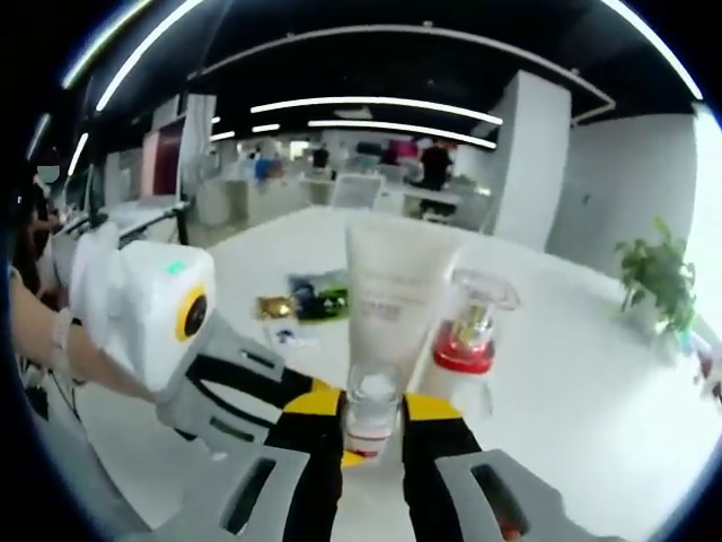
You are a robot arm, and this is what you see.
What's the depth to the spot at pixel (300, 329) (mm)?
319 mm
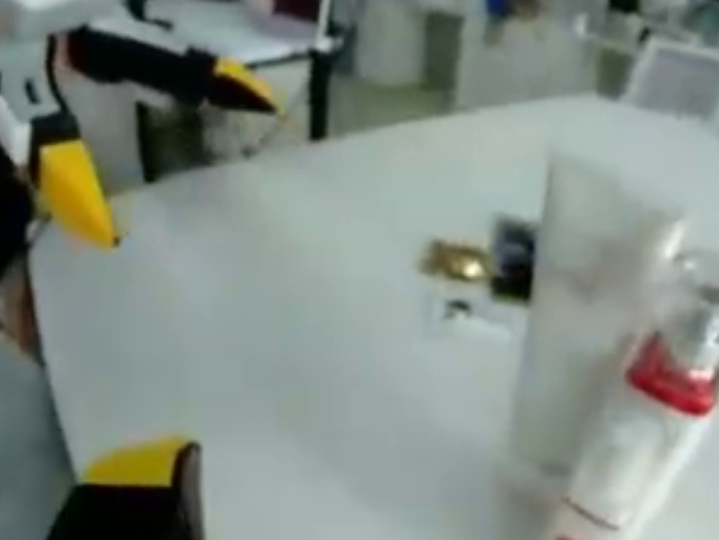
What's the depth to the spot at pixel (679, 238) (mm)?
158 mm
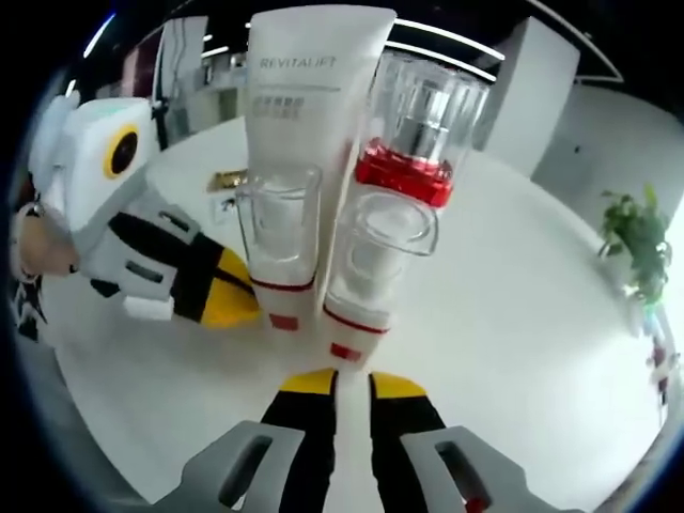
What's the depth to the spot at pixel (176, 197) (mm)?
244 mm
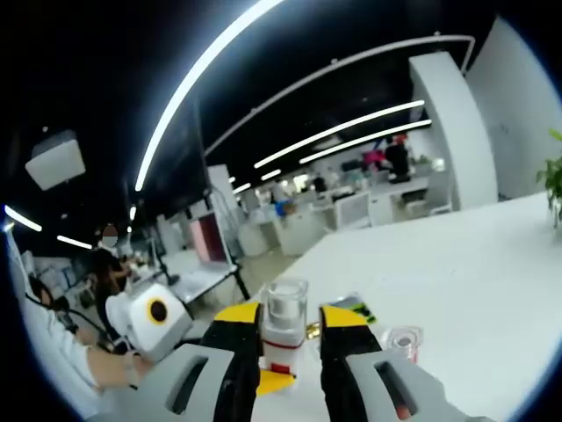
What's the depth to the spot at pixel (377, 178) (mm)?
3481 mm
